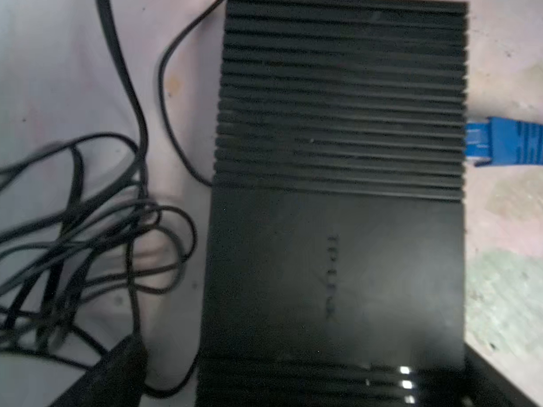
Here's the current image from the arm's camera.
Listing the switch and the blue plug by position from left to right, someone accidentally reversed the order. Which ended up first, the switch or the blue plug?
the blue plug

If the blue plug and the switch got mixed up and traded places, where would the blue plug sit relative to the switch afterward, left or right?
left

